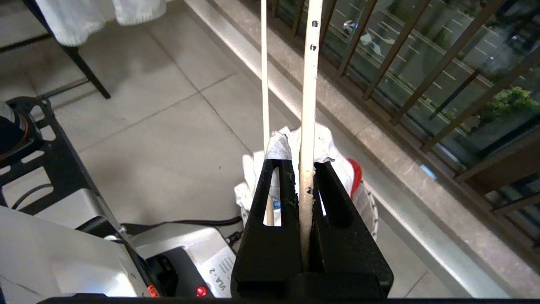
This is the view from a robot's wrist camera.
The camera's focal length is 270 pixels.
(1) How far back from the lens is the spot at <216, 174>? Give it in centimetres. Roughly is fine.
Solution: 111 centimetres
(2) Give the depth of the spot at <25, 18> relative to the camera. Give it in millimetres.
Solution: 1294 millimetres
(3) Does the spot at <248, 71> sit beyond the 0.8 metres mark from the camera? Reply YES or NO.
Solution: YES
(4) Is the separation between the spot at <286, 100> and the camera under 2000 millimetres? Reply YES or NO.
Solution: YES
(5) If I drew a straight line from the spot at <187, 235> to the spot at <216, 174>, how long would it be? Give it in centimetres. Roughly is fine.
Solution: 38 centimetres
